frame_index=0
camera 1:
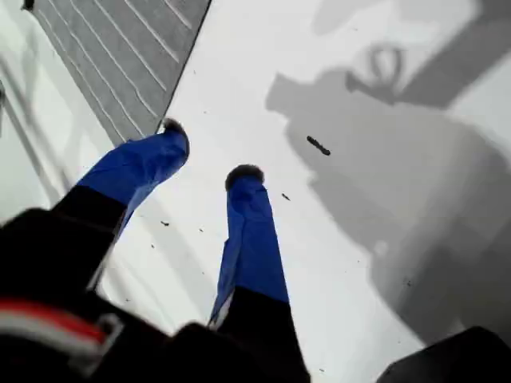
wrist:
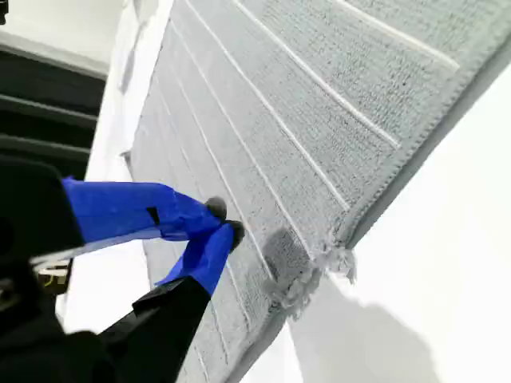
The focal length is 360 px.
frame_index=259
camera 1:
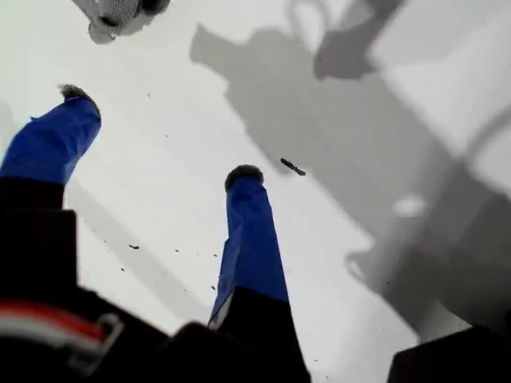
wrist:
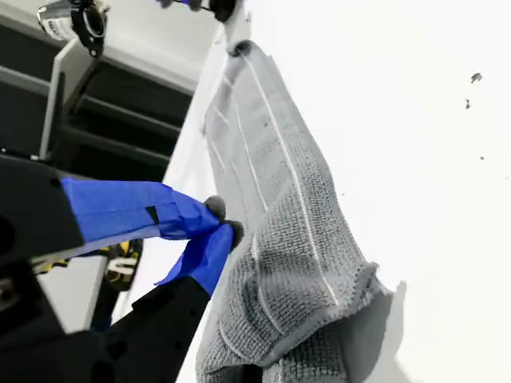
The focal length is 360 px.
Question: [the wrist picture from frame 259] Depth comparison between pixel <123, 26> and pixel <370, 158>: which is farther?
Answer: Pixel <123, 26>.

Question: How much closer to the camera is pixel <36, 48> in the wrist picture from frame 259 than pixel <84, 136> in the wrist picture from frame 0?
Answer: 359 millimetres.

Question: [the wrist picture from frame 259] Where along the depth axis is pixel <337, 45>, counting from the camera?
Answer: 206 millimetres.

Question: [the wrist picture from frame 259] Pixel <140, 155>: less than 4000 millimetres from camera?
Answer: Yep.

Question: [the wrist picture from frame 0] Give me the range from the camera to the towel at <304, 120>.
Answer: 148 millimetres.

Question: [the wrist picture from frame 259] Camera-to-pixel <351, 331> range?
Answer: 136 millimetres.

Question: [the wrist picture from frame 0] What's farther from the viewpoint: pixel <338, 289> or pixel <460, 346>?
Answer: Pixel <338, 289>.

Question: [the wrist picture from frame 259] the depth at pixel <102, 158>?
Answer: 2317 millimetres.

